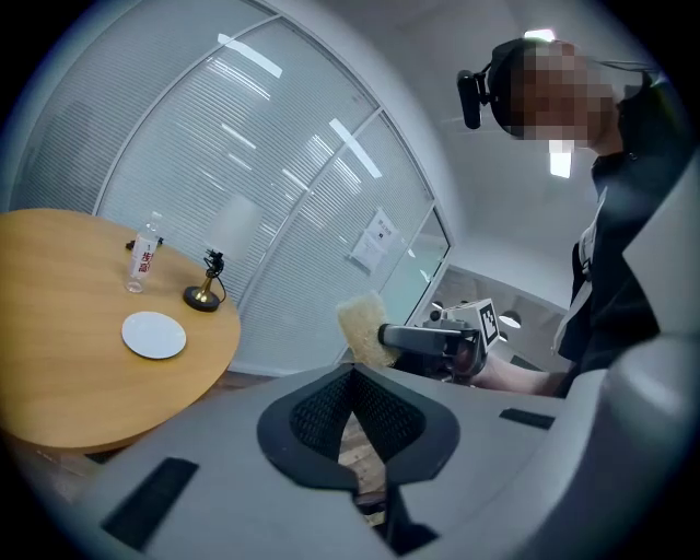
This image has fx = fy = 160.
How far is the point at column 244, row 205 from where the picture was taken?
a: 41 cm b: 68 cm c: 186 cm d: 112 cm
a: 41 cm
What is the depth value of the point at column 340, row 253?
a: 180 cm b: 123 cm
b: 123 cm
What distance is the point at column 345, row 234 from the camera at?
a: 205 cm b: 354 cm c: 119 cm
c: 119 cm
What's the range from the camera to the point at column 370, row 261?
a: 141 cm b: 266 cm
a: 141 cm
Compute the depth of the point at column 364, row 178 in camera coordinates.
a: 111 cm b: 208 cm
a: 111 cm
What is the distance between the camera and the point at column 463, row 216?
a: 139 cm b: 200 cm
b: 200 cm
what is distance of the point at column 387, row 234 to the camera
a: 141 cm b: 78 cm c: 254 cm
a: 141 cm
